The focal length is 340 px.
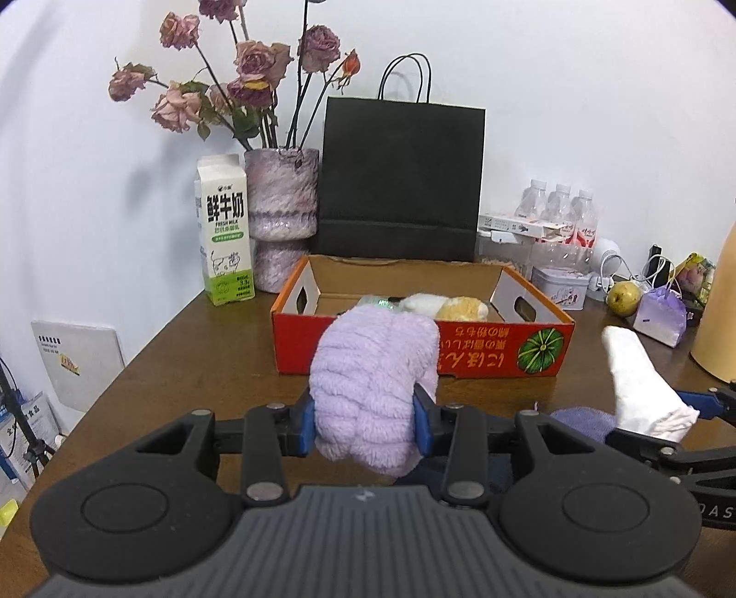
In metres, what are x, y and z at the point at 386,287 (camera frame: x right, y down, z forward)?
(0.032, -0.031, 0.551)

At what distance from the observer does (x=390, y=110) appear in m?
0.468

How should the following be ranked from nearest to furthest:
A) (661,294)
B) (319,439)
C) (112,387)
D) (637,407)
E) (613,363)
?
(319,439) → (637,407) → (613,363) → (112,387) → (661,294)

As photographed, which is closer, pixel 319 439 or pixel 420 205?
pixel 319 439

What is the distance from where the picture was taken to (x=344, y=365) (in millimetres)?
129

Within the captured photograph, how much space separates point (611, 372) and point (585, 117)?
0.657 meters

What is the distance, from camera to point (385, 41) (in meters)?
0.502

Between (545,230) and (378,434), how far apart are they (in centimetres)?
50.4

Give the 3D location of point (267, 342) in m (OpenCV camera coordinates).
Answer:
(-0.123, 0.044, 0.418)

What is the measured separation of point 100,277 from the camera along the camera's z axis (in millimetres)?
667

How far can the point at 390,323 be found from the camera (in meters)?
0.152

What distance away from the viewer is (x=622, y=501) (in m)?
0.045

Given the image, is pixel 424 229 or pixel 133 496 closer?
pixel 133 496

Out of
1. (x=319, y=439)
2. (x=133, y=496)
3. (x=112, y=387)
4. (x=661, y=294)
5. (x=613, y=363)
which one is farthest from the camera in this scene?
(x=661, y=294)

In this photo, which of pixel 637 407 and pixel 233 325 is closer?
pixel 637 407

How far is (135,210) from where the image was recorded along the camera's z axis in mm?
612

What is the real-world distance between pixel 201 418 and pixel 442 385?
0.291m

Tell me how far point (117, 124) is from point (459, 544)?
0.872 metres

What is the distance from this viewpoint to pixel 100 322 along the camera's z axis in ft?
2.338

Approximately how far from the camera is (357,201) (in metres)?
0.517

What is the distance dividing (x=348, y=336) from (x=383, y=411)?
3.4 cm

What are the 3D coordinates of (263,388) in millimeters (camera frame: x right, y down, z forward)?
(-104, 82, 329)

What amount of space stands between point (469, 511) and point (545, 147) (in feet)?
2.374
